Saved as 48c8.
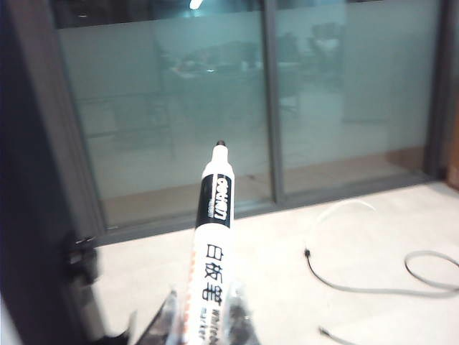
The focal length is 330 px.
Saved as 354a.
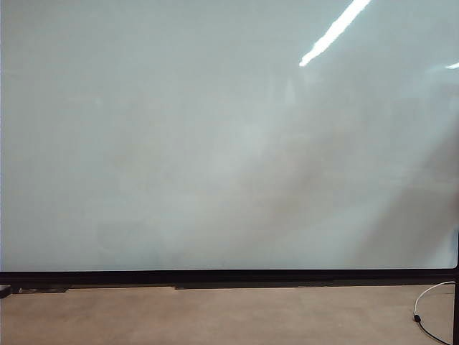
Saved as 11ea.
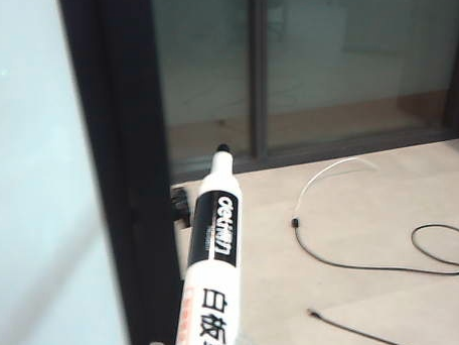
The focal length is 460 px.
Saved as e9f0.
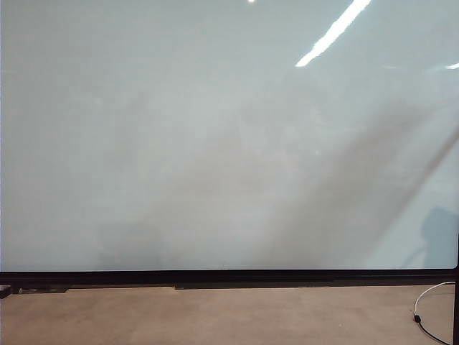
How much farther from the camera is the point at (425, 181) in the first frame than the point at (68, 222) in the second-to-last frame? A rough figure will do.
1.9 m
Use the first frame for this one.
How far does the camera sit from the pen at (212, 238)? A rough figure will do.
0.1 m
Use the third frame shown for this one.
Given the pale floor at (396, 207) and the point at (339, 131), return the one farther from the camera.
the point at (339, 131)
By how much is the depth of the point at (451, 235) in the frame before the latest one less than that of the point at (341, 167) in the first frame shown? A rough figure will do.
0.4 m
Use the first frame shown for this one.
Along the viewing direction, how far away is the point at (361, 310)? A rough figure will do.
1.2 m
